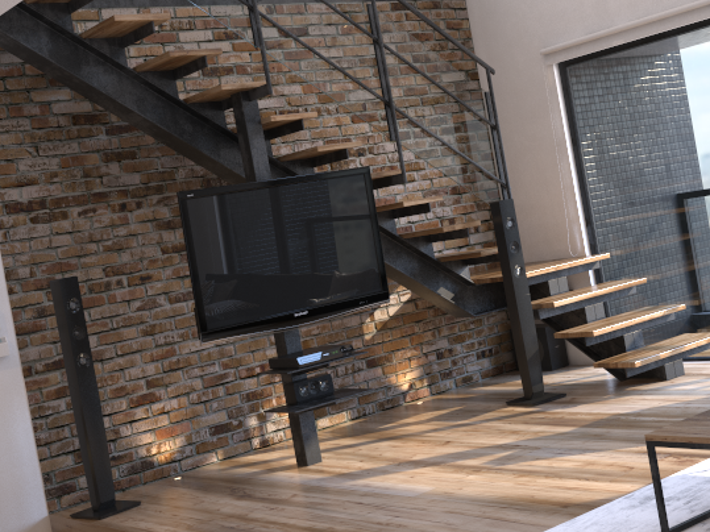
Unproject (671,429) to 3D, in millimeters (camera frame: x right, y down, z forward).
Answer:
(1047, 543, 3863)

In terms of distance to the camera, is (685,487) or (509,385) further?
(509,385)

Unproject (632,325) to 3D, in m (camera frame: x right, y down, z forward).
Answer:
(1.68, 0.36, 7.04)

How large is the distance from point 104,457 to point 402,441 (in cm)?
159

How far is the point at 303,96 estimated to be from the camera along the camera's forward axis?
7.36m

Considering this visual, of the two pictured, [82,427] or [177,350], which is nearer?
[82,427]

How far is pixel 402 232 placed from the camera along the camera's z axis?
7.76 metres

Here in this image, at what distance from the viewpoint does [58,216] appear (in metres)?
6.30

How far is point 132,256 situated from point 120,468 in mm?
1168

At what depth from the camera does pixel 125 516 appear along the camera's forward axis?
5.75 metres

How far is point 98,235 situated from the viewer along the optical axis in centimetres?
643

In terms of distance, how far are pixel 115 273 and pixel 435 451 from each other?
2.02 m

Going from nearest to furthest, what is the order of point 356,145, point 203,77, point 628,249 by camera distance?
point 356,145 → point 203,77 → point 628,249

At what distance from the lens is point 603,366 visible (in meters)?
6.68

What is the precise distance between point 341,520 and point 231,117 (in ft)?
9.72

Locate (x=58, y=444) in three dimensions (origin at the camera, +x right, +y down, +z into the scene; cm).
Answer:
(-157, 94, 621)

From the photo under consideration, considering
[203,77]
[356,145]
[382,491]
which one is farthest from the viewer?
[203,77]

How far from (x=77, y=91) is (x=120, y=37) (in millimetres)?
357

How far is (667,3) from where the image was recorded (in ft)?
22.9

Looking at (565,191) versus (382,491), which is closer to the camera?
(382,491)

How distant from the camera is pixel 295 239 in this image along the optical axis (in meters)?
6.07

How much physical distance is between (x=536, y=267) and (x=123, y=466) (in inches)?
112

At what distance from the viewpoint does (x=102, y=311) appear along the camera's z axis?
21.0 ft
